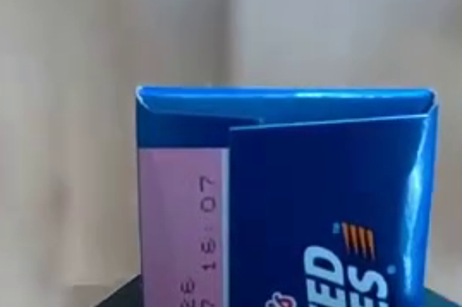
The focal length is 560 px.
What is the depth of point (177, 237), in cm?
8.3
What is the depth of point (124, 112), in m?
0.276
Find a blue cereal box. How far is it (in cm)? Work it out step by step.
Pixel: (285, 172)
Endpoints: (145, 297), (421, 297)
Span in the image = 421 - 145 = 276 px
Actual span ≈ 4.1 cm
Distance = focal length * actual span / span in the image = 560 * 4.1 / 276 = 8.3 cm
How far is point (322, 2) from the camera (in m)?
0.246
